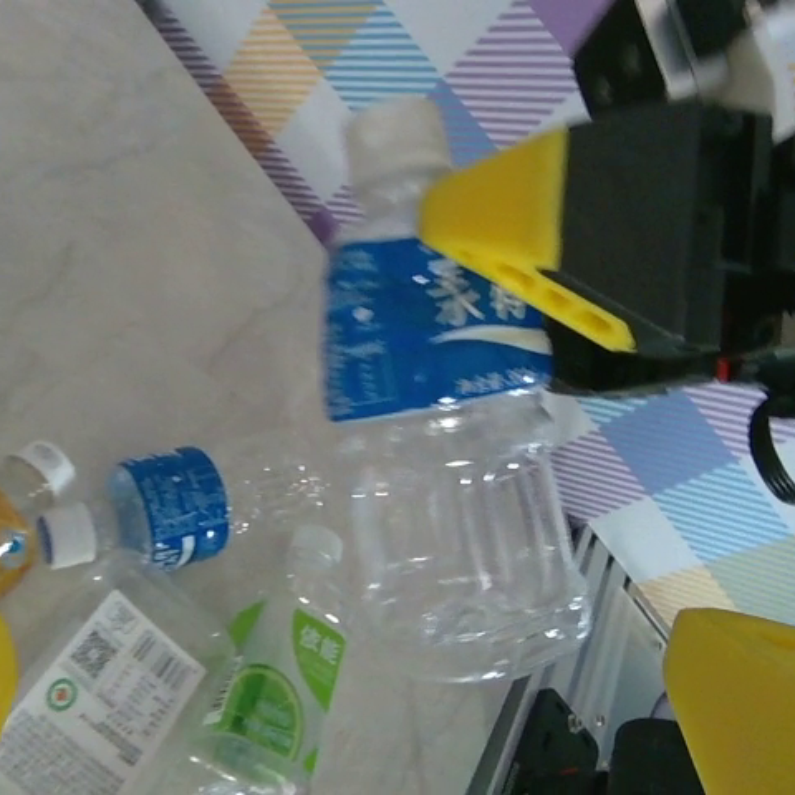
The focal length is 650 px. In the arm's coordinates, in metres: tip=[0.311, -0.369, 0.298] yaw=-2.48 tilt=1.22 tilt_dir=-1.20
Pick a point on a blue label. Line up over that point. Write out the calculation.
Blue label: at (434, 332)
Going straight down, the gripper lands: left of the picture
Offset right in the picture ≈ 0.039 m
Offset up in the picture ≈ 0.090 m
Picture right, in the arm's axes = (cos(yaw), sin(yaw)) = (cos(-2.48), sin(-2.48)) = (-0.789, -0.614)
Picture up, in the arm's axes = (-sin(yaw), cos(yaw)) = (0.614, -0.789)
Move = offset right × picture right + offset up × picture up = 0.039 × (-0.789, -0.614) + 0.090 × (0.614, -0.789) = (0.024, -0.095) m
New position = tip + move = (0.311, -0.369) + (0.024, -0.095) = (0.335, -0.464) m
Length of the move = √(0.024² + (-0.095)²) = 0.098 m
Lined up already (within 0.02 m)? 0.098 ≥ 0.02, so no
